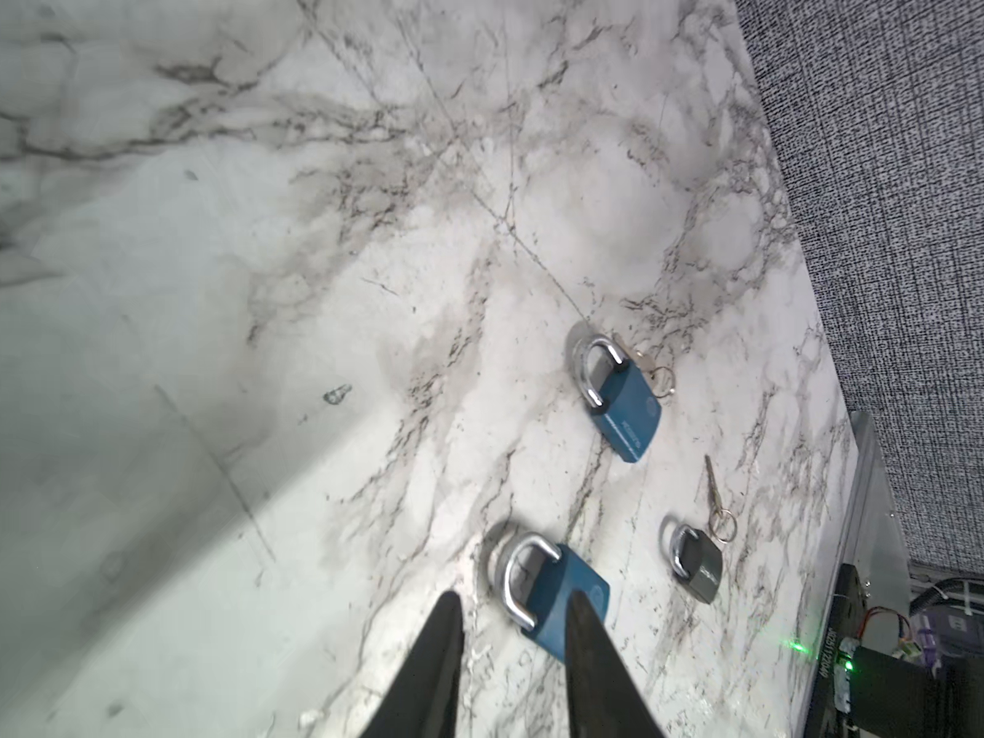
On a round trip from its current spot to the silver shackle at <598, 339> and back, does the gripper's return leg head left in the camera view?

Yes.

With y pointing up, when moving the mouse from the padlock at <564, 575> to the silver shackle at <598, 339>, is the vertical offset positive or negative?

Positive.

